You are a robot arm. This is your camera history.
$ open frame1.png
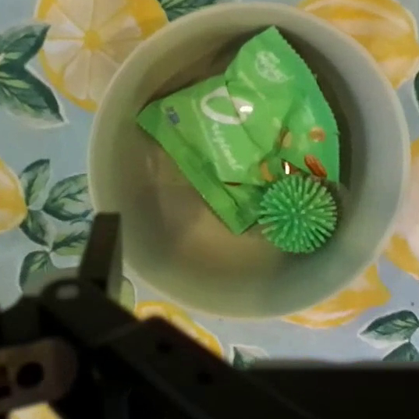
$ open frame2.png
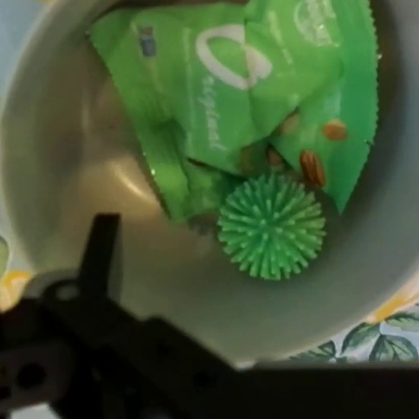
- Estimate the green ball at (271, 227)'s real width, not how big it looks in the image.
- 1.5 in
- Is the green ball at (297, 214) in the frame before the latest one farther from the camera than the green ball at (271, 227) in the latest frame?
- yes
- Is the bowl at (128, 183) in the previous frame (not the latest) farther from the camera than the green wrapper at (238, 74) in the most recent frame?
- yes
